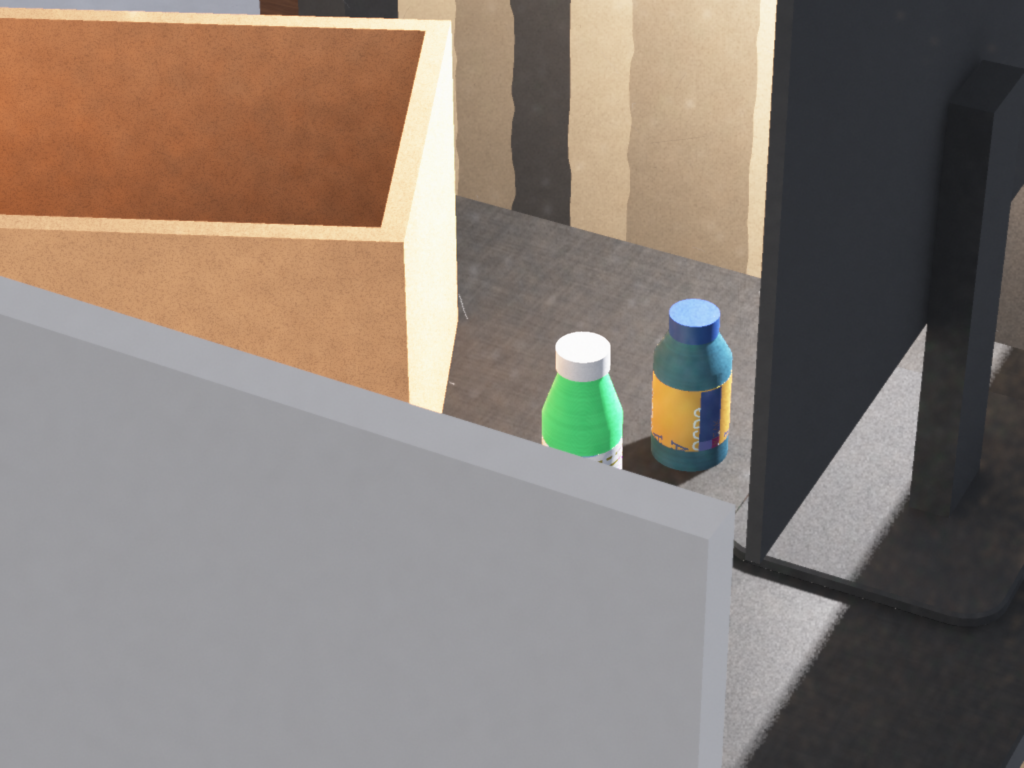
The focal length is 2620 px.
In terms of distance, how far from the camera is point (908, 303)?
1430 millimetres

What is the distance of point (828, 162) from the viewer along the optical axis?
1.230 meters

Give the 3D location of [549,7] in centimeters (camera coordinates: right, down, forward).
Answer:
(2.9, -29.2, 203.0)

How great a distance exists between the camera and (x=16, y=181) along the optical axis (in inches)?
66.15

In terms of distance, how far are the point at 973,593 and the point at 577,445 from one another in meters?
0.241

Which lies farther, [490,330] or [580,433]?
[490,330]

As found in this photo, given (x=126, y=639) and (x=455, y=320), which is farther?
(x=455, y=320)

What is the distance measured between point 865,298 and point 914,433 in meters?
0.276

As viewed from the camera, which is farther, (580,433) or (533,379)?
(533,379)

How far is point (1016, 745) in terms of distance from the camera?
139.2 centimetres

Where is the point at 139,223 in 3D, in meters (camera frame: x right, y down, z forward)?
(-0.201, -0.087, 1.411)

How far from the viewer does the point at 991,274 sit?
147.3cm

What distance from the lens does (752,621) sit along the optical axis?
4.842 feet

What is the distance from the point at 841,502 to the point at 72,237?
478 mm

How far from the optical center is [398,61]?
1.609 m

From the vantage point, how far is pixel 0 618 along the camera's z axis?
100.4 cm

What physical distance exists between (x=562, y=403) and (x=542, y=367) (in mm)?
236
